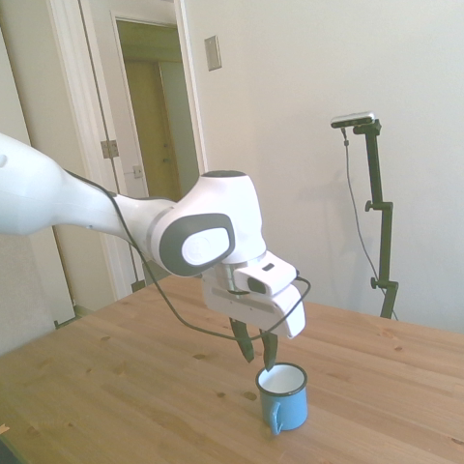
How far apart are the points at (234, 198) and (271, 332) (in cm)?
23.2
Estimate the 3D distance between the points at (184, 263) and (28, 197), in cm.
19.7
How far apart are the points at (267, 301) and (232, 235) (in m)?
0.12
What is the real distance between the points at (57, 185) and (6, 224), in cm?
6.8
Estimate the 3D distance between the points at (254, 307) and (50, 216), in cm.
32.3
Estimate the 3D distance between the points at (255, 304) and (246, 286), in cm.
4.9
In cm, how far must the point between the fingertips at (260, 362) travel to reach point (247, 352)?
2.9
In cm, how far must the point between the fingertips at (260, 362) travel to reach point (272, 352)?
4.8
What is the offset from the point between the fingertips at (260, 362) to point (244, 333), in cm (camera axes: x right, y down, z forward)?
-2.9, -5.6, -1.3
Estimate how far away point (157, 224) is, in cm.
51.4
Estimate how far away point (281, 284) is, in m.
0.55
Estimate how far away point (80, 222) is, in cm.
53.4
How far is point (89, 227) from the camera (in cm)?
54.9
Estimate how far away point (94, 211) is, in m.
0.54
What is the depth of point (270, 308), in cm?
58.1
